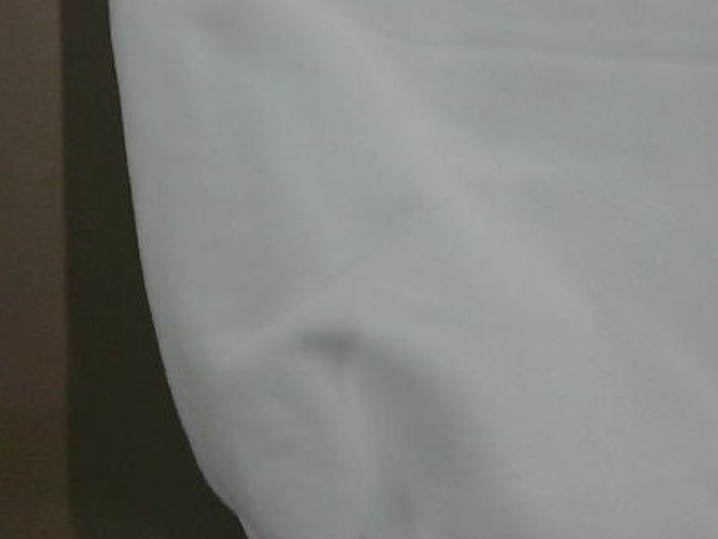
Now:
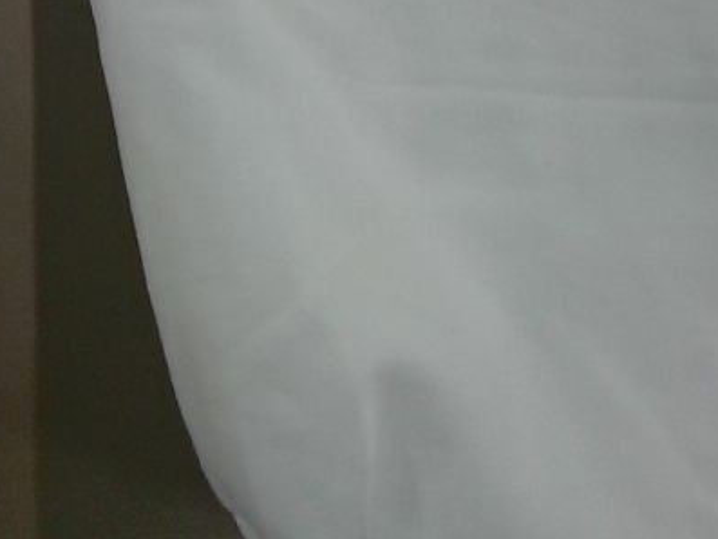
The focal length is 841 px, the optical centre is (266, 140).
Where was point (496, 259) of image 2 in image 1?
[560, 234]
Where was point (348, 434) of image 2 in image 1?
[404, 425]
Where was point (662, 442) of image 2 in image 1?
out of view
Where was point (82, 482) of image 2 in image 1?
[118, 477]
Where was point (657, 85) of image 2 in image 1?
out of view
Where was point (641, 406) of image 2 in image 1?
out of view
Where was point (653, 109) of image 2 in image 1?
out of view
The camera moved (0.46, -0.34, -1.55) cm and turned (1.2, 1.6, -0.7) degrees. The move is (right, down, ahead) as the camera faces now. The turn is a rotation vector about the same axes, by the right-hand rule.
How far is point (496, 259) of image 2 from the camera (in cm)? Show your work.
Match in image 1: (560, 234)
Lens distortion: small
With the camera's turn undone = (560, 234) rotated by (-1.2, -1.6, 0.7) degrees = (533, 254)
Disparity in x = 533 − 496 = 37 px
Pixels from centre = 533 − 266 = 267 px
Depth = (focal length × move right − pixels from centre × move ahead) / disparity = (841 × 0.46 − 267 × (-1.55)) / 37 = (386.86 − (-413.85)) / 37 = 800.71 / 37 = 21.6 cm
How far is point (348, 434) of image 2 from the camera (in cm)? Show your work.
Match in image 1: (404, 425)
Lens distortion: small
With the camera's turn undone = (404, 425) rotated by (-1.2, -1.6, 0.7) degrees = (377, 445)
Disparity in x = 377 − 348 = 29 px
Pixels from centre = 377 − 266 = 111 px
Depth = (focal length × move right − pixels from centre × move ahead) / disparity = (841 × 0.46 − 111 × (-1.55)) / 29 = (386.86 − (-172.05)) / 29 = 558.91 / 29 = 19.3 cm
